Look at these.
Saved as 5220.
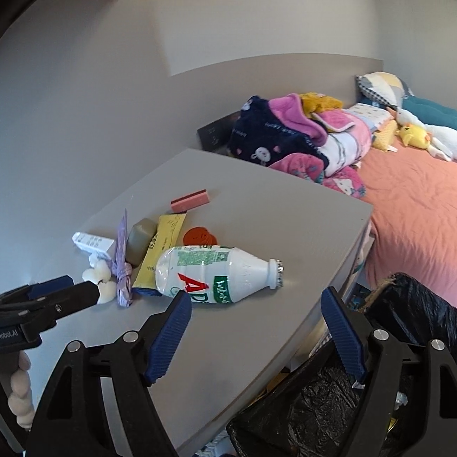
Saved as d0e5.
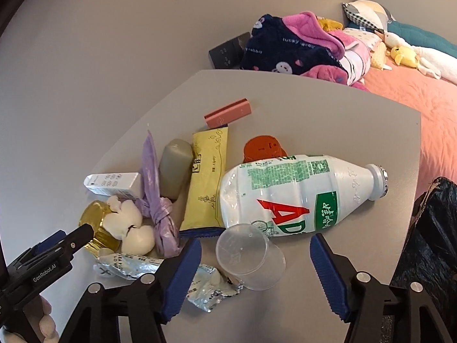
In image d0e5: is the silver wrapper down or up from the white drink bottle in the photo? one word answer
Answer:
down
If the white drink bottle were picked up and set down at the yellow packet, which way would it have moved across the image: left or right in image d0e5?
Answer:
left
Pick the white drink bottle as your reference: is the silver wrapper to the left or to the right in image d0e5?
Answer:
left
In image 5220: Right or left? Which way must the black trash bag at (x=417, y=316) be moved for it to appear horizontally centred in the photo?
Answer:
left
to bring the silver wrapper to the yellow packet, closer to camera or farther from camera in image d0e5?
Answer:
farther
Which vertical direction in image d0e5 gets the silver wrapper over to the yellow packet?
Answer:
up
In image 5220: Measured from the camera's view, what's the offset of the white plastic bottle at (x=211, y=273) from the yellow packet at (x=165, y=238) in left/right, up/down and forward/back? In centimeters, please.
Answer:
right by 8.2, down by 3.5 and back by 6.7
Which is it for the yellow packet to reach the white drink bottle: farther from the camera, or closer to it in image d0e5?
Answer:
closer
